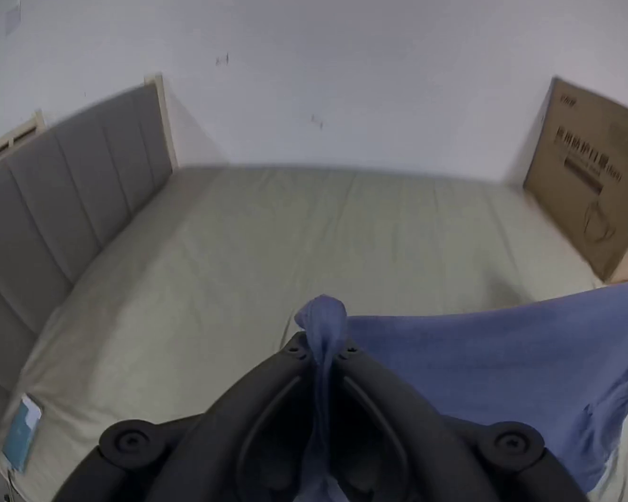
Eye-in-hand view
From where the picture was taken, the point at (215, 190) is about 83 cm away.
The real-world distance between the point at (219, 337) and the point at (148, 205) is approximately 58 cm.
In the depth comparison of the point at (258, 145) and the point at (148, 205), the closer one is the point at (148, 205).
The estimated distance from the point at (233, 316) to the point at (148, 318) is 18 cm.
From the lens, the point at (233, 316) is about 48 cm away.
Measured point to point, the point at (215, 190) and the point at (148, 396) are 65 cm apart.
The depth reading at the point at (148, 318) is 46 cm.
